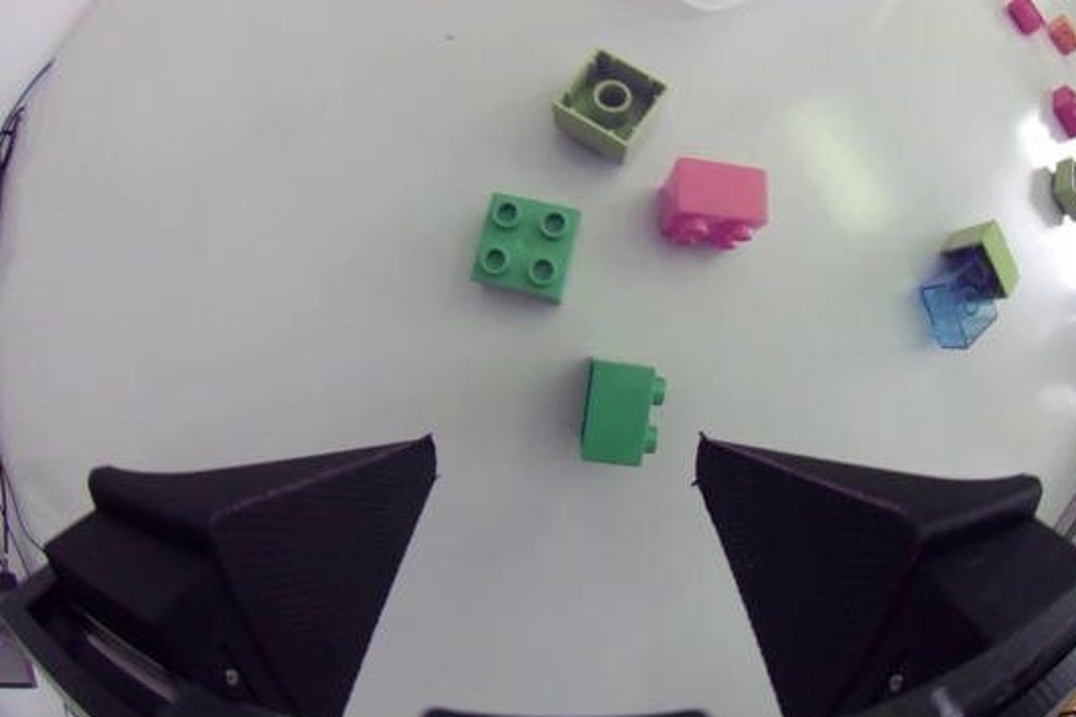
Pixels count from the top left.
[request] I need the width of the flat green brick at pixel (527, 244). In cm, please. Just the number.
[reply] 3.1
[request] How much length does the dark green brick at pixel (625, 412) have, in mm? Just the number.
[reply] 32
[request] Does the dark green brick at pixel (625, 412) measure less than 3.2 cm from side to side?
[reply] Yes.
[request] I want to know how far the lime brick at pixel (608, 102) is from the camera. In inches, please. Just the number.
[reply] 6.1
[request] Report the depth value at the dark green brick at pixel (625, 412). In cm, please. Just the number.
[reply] 13.8
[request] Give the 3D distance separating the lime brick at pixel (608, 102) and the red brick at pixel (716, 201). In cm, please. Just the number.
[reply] 5.7
